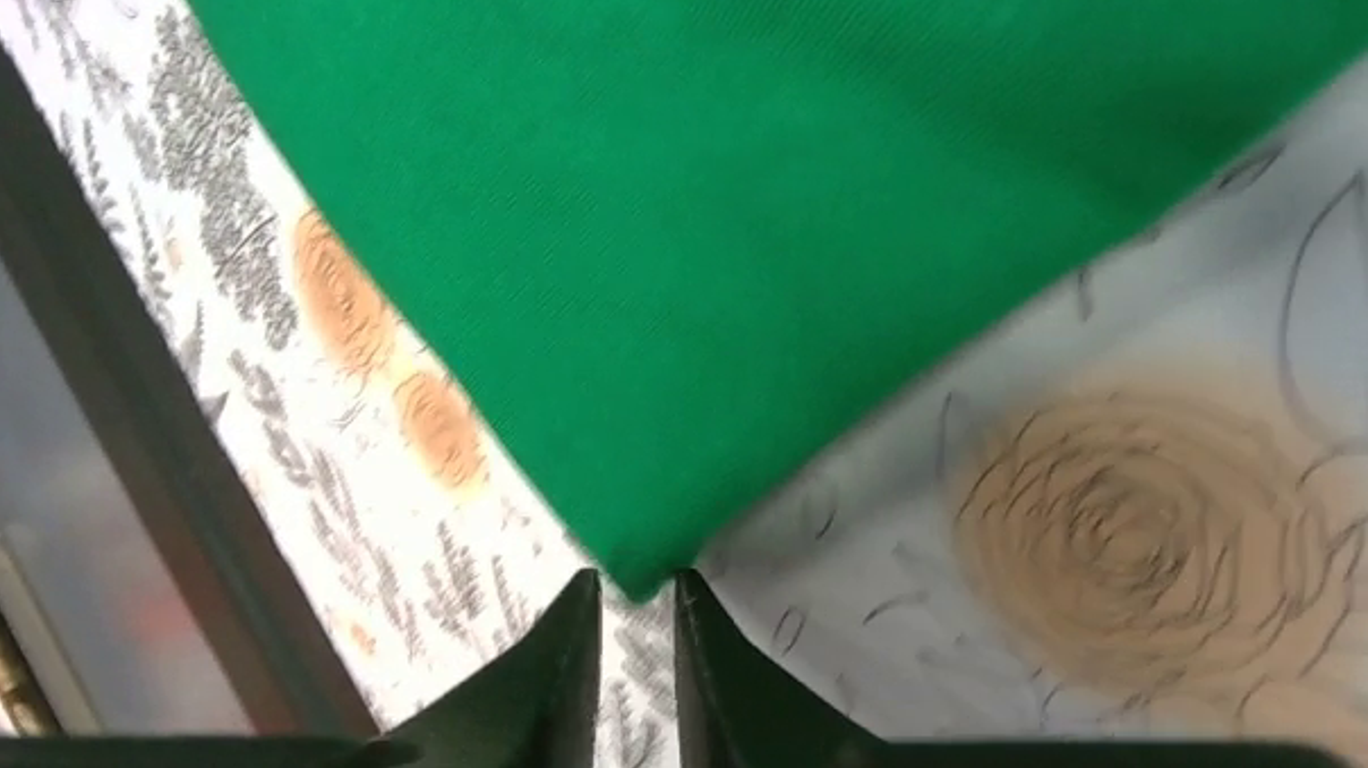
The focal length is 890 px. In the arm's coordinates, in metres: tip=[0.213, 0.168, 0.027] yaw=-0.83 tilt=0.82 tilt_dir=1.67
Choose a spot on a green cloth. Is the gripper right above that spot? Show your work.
Green cloth: pixel (691, 180)
Where the gripper would land: (649, 580)
Gap right in the picture ~ 0.012 m
Gap up in the picture ~ 0.066 m
Picture right, in the arm's axes = (cos(yaw), sin(yaw)) = (cos(-0.83), sin(-0.83)) = (0.675, -0.738)
Picture up, in the arm's axes = (-sin(yaw), cos(yaw)) = (0.738, 0.675)
Move = gap right * picture right + gap up * picture up = 0.012 * (0.675, -0.738) + 0.066 * (0.738, 0.675) = (0.057, 0.036) m
Goal = tip + move = (0.213, 0.168) + (0.057, 0.036) = (0.270, 0.204) m
Distance to move = sqrt(0.057**2 + 0.036**2) = 0.067 m
Lined up (within 0.02 m)? 0.067 >= 0.02, so no
